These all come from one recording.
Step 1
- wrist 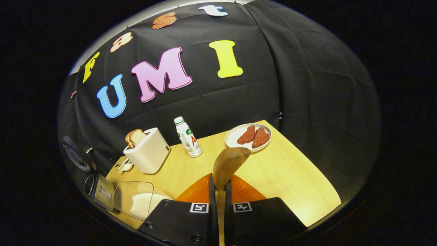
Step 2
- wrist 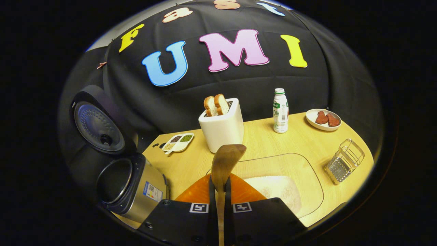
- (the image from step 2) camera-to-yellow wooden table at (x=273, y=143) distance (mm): 374
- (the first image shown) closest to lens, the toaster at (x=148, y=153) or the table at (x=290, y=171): table
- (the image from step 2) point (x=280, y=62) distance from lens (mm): 479
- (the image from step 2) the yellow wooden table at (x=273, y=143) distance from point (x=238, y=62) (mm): 508
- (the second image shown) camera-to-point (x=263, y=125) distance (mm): 520
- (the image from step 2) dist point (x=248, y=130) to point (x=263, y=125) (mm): 89
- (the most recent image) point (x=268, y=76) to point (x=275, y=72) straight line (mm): 55
